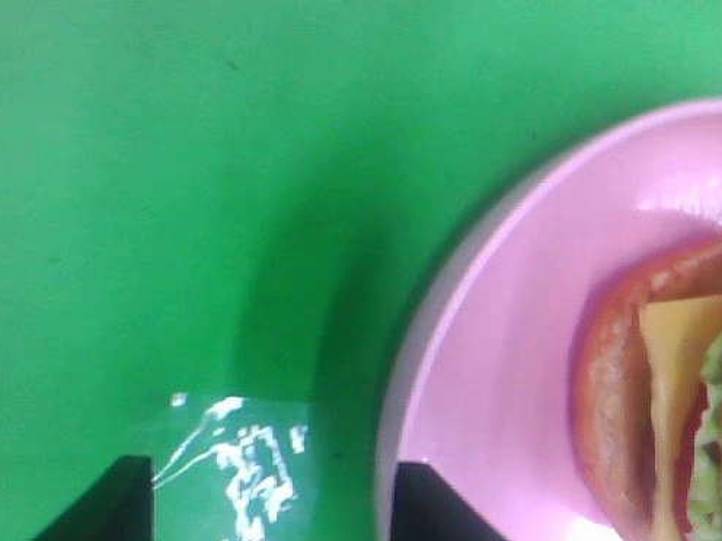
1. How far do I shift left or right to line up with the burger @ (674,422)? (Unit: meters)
Around 0.093 m right.
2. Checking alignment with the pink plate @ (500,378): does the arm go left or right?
Pretty sure it's right.
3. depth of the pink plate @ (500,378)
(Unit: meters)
Looks like 0.196 m.
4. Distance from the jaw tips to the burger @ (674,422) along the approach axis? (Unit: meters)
About 0.049 m.
